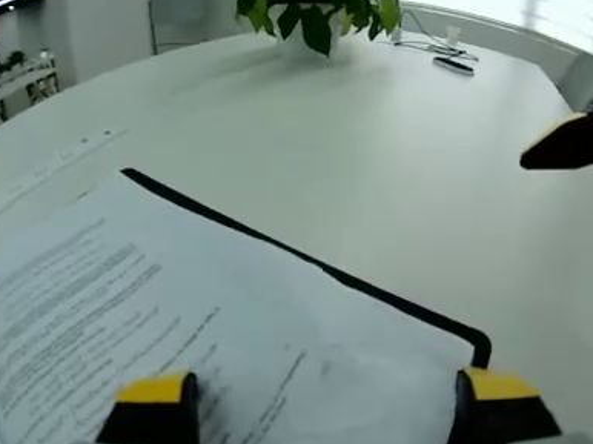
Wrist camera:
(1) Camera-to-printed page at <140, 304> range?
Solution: 15 centimetres
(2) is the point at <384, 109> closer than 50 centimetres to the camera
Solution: Yes
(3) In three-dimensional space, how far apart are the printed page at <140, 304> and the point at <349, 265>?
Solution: 12 centimetres
